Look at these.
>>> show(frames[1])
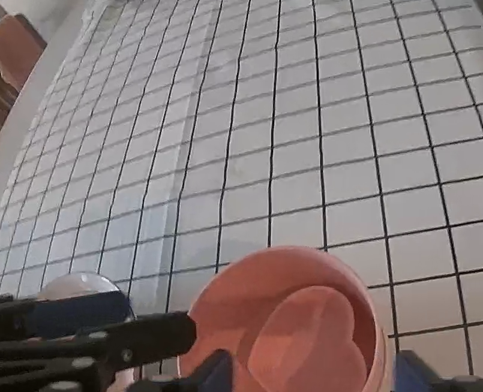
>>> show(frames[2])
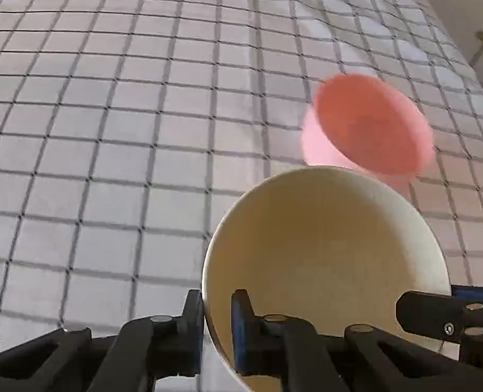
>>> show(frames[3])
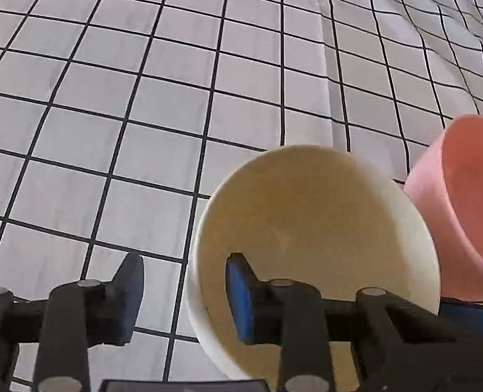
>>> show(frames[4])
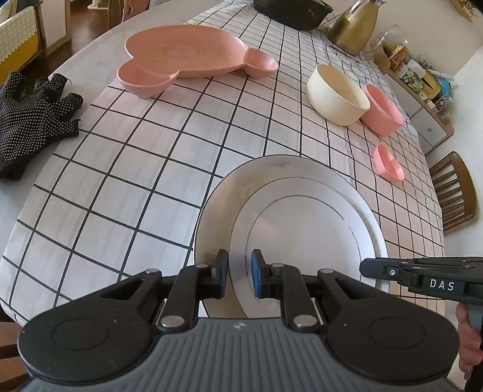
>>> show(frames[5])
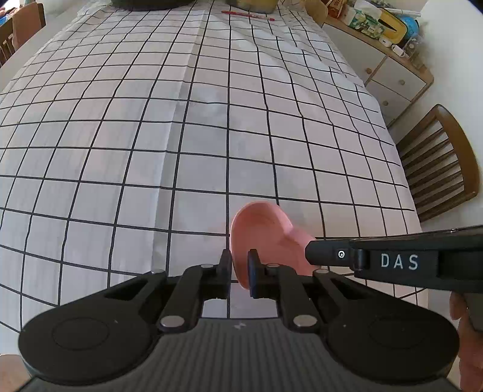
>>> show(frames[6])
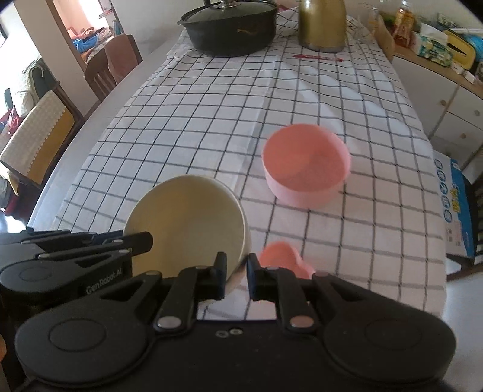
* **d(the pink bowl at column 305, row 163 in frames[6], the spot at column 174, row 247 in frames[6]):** 21.9 cm
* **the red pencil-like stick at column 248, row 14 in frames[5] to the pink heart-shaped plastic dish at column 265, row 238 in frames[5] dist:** 52.1 cm
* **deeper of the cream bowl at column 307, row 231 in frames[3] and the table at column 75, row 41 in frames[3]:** The table
